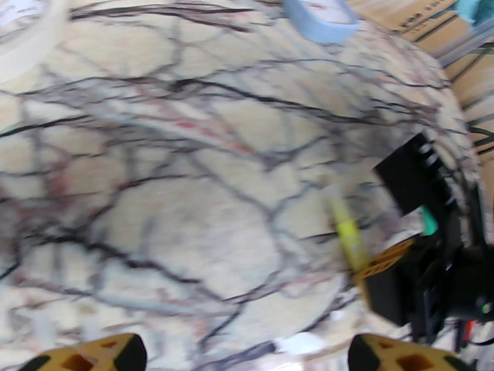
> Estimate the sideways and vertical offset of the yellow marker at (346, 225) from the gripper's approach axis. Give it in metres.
0.106 m to the right / 0.050 m down.
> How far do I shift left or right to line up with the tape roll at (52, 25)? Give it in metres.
0.149 m to the left.
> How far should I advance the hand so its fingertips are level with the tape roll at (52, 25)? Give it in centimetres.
14.5 cm.
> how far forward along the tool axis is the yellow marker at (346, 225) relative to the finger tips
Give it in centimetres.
16.0 cm.
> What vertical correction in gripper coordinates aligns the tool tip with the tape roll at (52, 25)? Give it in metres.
0.150 m up.
